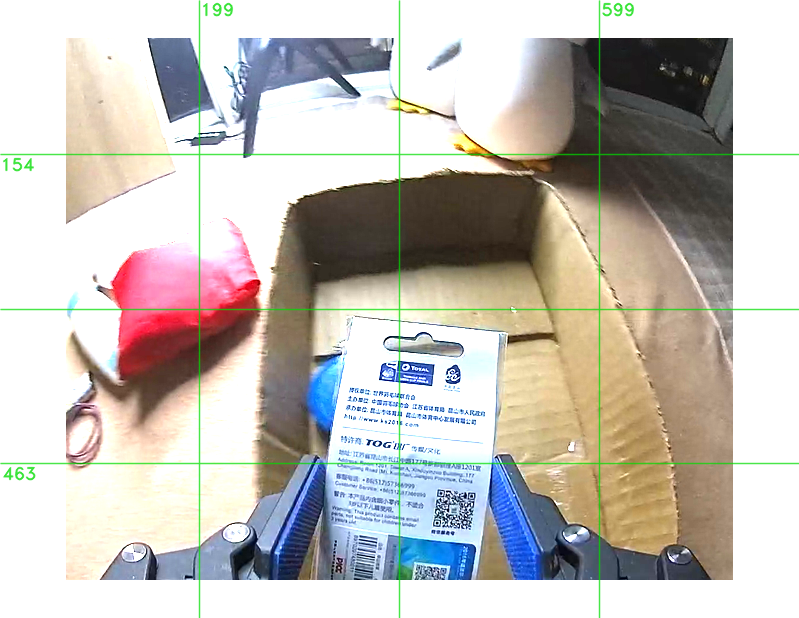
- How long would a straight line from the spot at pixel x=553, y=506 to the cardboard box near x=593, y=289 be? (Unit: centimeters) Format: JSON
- {"estimate_cm": 13.3}
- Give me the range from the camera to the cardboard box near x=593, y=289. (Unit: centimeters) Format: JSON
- {"estimate_cm": 17.9}
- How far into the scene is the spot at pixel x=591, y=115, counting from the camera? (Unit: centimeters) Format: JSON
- {"estimate_cm": 44.0}
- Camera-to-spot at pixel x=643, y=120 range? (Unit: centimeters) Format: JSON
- {"estimate_cm": 45.8}
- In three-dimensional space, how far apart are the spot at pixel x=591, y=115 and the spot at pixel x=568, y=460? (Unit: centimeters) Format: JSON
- {"estimate_cm": 50.4}
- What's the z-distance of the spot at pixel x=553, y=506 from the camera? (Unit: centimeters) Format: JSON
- {"estimate_cm": 8.1}
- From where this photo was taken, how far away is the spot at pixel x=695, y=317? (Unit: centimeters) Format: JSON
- {"estimate_cm": 22.8}
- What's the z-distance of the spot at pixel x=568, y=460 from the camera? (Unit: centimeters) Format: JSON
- {"estimate_cm": 17.2}
